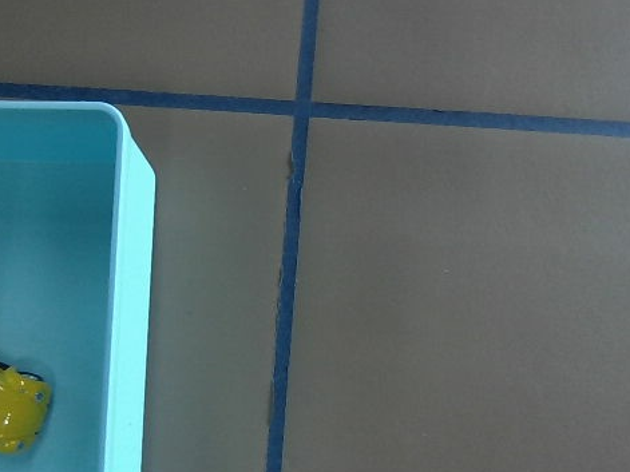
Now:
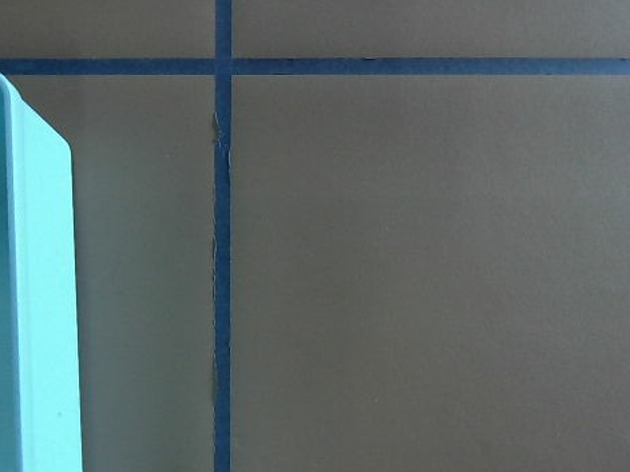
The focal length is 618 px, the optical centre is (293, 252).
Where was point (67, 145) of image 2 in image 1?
[152, 171]
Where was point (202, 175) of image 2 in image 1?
[275, 208]
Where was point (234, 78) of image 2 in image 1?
[311, 120]
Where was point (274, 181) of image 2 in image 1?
[342, 218]
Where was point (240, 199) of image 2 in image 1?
[308, 234]
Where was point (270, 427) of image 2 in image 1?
[321, 452]
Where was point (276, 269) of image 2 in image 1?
[337, 302]
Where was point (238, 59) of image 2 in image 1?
[317, 103]
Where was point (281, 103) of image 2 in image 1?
[353, 146]
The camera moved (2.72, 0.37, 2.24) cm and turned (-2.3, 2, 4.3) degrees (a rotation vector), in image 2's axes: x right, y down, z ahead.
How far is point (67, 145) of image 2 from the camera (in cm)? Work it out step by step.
In image 1: (152, 171)
Lens distortion: small
Without the rotation = (152, 171) rotated by (2.3, -2, -4.3) degrees = (122, 157)
Parallax in x = 122 - 67 = 55 px
Pixels from centre = 122 - 293 = -171 px
Depth = (focal length × move right - pixels from centre × move ahead) / parallax = (618 × 2.72 - (-171) × 2.24) / 55 = (1680.96 - (-383.04)) / 55 = 2064 / 55 = 37.5 cm
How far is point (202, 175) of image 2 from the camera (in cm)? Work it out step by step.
In image 1: (275, 208)
Lens distortion: small
Without the rotation = (275, 208) rotated by (2.3, -2, -4.3) degrees = (249, 185)
Parallax in x = 249 - 202 = 47 px
Pixels from centre = 249 - 293 = -44 px
Depth = (focal length × move right - pixels from centre × move ahead) / parallax = (618 × 2.72 - (-44) × 2.24) / 47 = (1680.96 - (-98.56)) / 47 = 1779.52 / 47 = 37.9 cm
